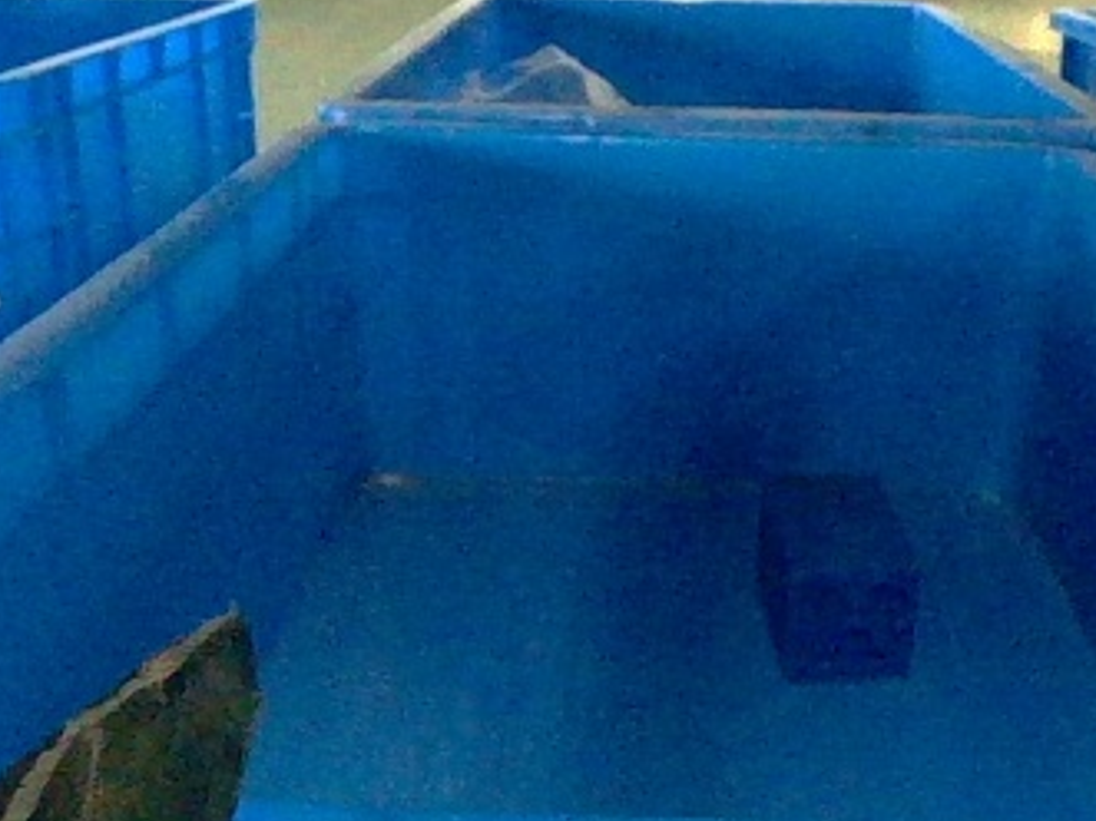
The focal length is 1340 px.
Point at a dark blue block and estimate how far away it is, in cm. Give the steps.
Position in the image: (836, 551)
Edge pixels: (839, 478), (839, 680)
Size in the image = 680 - 478 = 202 px
Actual size ≈ 7.3 cm
Depth = focal length × actual size / size in the image = 1340 × 7.3 / 202 = 48.4 cm
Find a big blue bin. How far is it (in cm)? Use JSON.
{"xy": [445, 402], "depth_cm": 58.3}
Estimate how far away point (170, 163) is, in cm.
84.1
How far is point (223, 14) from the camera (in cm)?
92.6
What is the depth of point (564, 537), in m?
0.551
